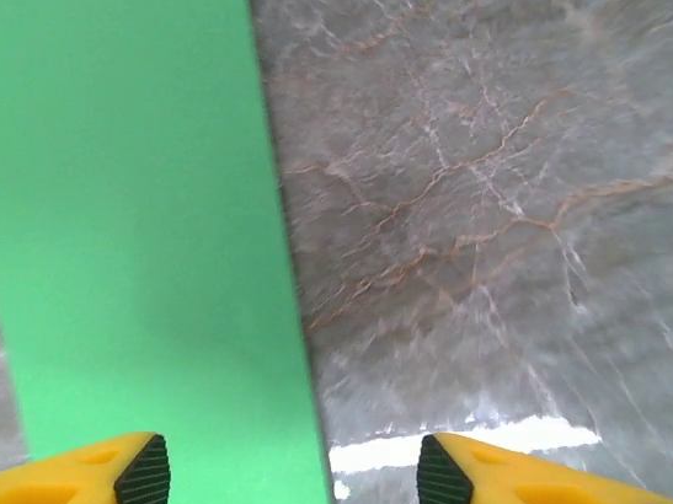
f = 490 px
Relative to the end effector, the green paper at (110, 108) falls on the left.
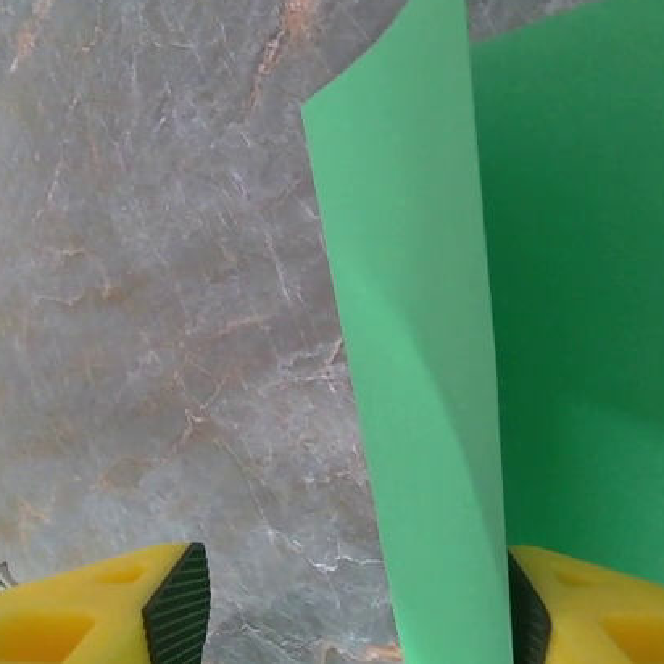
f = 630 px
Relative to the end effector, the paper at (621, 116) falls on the right.
